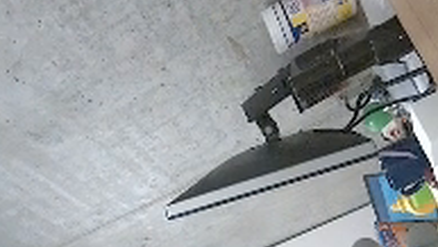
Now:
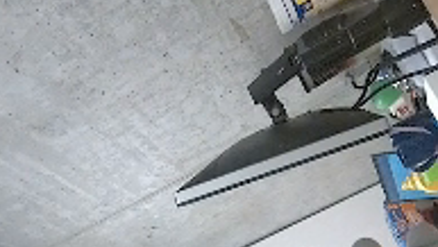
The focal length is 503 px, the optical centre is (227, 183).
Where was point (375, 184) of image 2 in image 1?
[366, 205]
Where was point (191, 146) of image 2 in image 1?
[186, 159]
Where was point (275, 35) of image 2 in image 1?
[271, 54]
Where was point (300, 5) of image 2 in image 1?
[296, 27]
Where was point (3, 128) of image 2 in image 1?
[0, 134]
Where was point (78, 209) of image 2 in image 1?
[71, 217]
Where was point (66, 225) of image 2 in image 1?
[59, 232]
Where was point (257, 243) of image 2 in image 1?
out of view
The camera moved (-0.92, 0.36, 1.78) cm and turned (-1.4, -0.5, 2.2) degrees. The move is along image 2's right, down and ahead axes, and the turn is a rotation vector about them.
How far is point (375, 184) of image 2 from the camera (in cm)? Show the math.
Match in image 1: (366, 205)
Lens distortion: small
Without the rotation = (366, 205) rotated by (1.4, 0.5, -2.2) degrees = (371, 187)
Disparity in x = 371 - 375 = -4 px, too small to triangulate
Depth ≈ 240.4 cm
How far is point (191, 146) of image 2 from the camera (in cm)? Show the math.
Match in image 1: (186, 159)
Lens distortion: small
Without the rotation = (186, 159) rotated by (1.4, 0.5, -2.2) degrees = (189, 148)
Disparity in x = 189 - 191 = -2 px, too small to triangulate
Depth ≈ 166.3 cm
